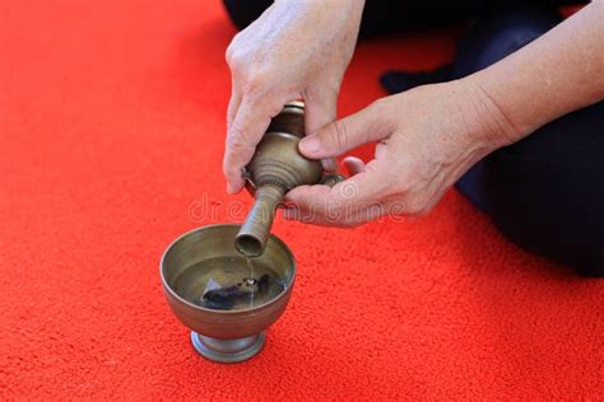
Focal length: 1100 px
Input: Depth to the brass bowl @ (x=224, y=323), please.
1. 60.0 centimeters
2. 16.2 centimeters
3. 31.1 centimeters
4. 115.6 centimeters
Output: 1
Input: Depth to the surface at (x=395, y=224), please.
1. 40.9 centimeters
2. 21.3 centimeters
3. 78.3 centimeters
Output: 3
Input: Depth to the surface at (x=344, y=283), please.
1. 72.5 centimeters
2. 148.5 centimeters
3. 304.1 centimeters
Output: 1
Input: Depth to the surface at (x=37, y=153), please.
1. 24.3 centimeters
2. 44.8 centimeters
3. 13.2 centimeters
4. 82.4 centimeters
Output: 4
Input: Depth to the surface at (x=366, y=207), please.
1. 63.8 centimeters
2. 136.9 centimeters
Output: 1
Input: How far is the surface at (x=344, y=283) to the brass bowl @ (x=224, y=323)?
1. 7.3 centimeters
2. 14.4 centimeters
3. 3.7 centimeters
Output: 2
